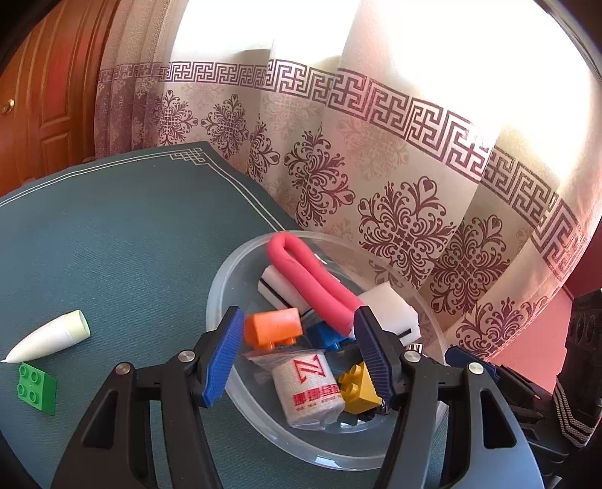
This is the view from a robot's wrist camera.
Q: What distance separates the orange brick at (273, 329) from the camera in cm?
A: around 15 cm
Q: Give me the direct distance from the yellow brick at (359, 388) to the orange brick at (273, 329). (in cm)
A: around 7 cm
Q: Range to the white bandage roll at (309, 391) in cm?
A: around 11 cm
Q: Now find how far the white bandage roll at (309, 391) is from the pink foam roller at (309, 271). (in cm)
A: around 9 cm
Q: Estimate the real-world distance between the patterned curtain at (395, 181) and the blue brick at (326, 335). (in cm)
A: around 17 cm
